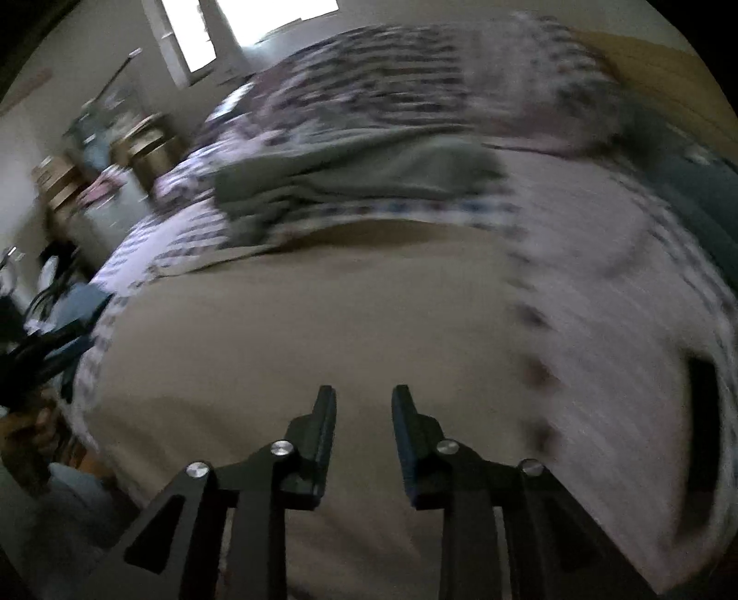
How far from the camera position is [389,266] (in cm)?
27.8

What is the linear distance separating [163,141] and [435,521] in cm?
191.4

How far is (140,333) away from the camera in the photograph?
313mm

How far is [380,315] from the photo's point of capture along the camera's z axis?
23.6 cm

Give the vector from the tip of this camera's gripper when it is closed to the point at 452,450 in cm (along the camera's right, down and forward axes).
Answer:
(2.7, 0.4, -5.0)

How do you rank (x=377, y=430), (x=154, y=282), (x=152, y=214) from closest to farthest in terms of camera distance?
(x=377, y=430)
(x=154, y=282)
(x=152, y=214)

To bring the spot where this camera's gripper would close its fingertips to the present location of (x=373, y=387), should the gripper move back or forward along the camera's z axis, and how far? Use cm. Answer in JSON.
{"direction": "forward", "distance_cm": 6.3}

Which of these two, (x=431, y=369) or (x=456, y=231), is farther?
(x=456, y=231)

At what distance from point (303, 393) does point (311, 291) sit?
0.111m

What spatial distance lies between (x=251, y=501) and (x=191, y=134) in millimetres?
1848

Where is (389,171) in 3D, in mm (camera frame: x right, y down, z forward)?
(37, -213, 365)

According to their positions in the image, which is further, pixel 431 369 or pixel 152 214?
pixel 152 214

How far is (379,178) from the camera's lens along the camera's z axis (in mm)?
369

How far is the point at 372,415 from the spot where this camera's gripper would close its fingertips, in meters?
0.056

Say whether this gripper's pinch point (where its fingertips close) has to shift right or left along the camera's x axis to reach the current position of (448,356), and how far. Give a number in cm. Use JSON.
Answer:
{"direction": "right", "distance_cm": 5.8}

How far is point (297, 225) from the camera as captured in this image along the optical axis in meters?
0.391

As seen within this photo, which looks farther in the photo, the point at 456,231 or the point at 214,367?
the point at 456,231

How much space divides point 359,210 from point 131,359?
14.66 inches

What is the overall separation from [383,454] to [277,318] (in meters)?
0.158

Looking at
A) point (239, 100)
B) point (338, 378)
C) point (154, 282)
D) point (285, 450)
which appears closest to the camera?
point (285, 450)

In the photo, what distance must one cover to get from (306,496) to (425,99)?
75.8cm

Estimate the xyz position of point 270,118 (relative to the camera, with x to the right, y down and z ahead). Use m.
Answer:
(-0.284, -0.611, 0.666)

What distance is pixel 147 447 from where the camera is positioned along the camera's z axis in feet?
0.640

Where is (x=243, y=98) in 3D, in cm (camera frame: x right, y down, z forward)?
(-41.4, -76.7, 69.1)

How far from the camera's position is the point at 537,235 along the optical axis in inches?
10.66

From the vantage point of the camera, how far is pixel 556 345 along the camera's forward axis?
0.576 feet

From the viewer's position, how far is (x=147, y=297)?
37.3 cm
